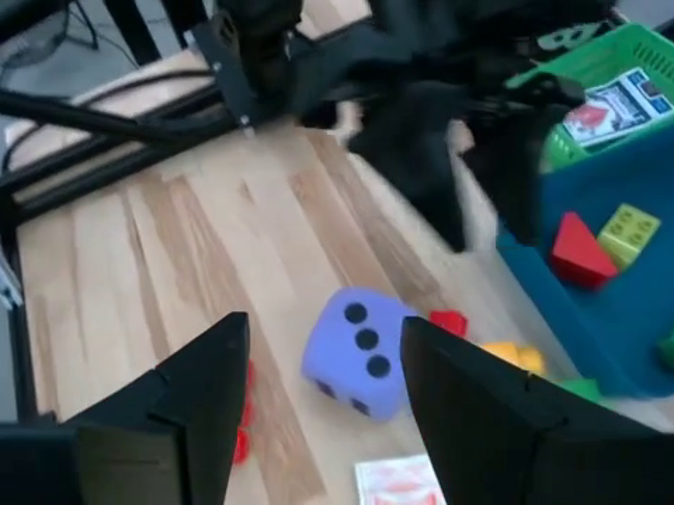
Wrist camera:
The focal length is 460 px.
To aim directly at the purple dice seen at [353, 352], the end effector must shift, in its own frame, down.
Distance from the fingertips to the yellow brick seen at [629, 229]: 0.413 metres.
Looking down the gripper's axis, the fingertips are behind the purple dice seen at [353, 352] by 0.192 metres.
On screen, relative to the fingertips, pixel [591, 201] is higher.
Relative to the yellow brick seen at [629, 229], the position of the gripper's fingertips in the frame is lower.
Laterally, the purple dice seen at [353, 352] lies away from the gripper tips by 0.041 metres right.
